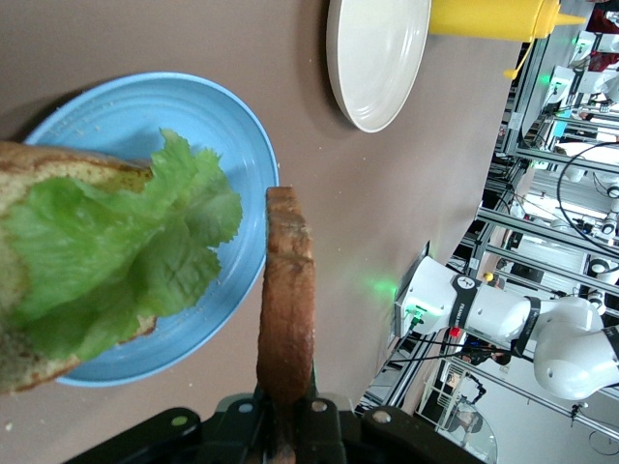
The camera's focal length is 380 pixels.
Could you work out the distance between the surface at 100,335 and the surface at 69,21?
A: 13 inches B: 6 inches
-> B
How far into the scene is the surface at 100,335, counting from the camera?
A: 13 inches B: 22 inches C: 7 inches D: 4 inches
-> C
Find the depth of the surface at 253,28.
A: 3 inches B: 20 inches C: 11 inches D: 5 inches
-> C
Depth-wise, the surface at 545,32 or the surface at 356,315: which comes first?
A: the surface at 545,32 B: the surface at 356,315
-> A
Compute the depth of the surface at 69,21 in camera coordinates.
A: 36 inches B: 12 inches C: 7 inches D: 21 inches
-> C
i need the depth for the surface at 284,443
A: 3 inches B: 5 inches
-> B
